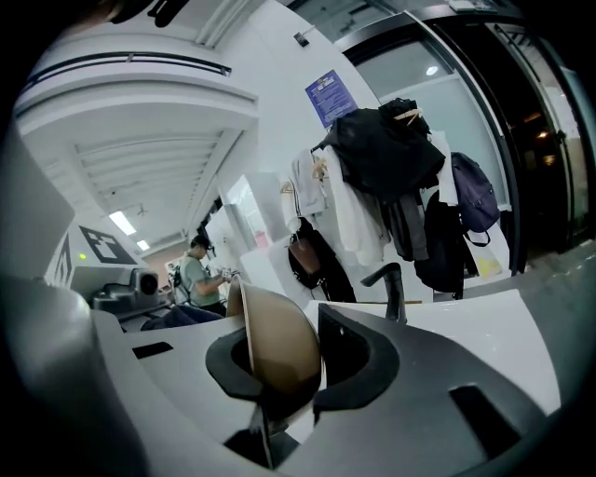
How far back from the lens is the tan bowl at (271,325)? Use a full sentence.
The tan bowl at (271,325) lies at roughly 79 mm from the camera.
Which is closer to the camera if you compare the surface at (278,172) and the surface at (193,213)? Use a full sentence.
From the camera's viewpoint, the closer of the surface at (278,172) and the surface at (193,213) is the surface at (278,172).
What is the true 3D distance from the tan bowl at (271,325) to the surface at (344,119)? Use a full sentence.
The tan bowl at (271,325) and the surface at (344,119) sit about 885 mm from each other.
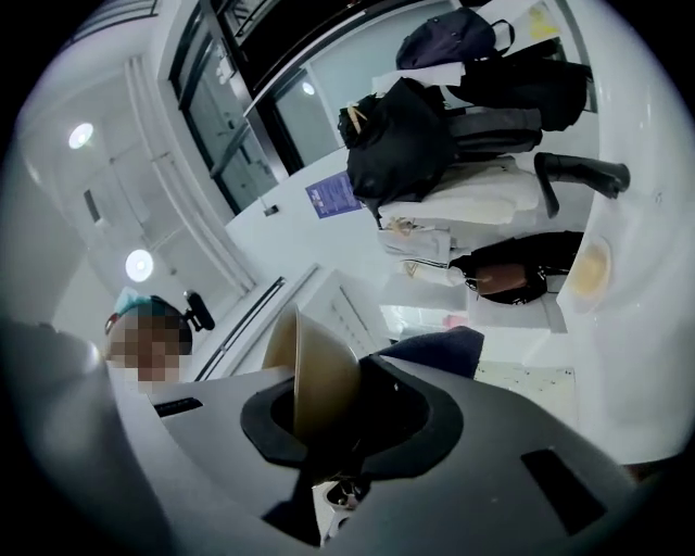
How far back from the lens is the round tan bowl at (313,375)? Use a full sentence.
The round tan bowl at (313,375) lies at roughly 75 mm from the camera.
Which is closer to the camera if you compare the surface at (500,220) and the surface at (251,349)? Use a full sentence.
From the camera's viewpoint, the closer of the surface at (500,220) and the surface at (251,349) is the surface at (500,220).
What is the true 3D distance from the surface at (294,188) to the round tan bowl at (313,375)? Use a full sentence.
The surface at (294,188) and the round tan bowl at (313,375) sit about 1536 mm from each other.
